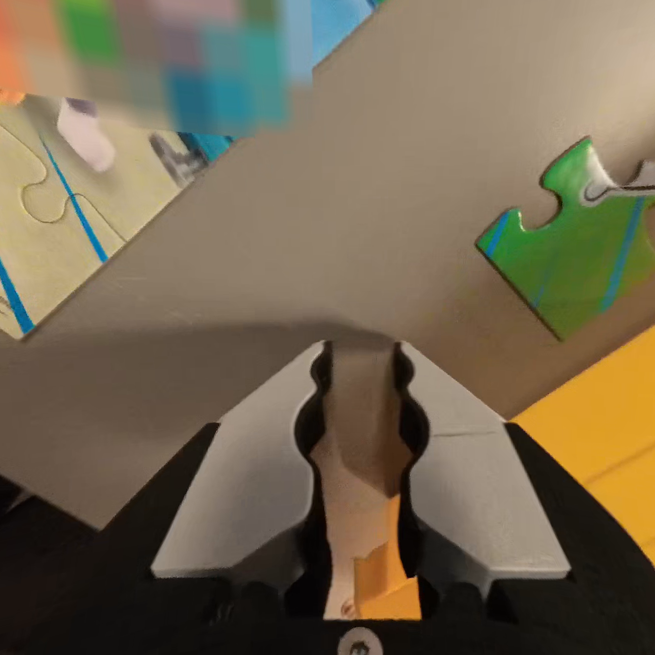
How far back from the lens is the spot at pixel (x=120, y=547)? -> around 6.6 centimeters
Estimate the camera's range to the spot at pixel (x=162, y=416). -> around 17.1 centimeters
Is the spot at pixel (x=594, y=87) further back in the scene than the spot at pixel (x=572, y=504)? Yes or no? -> yes
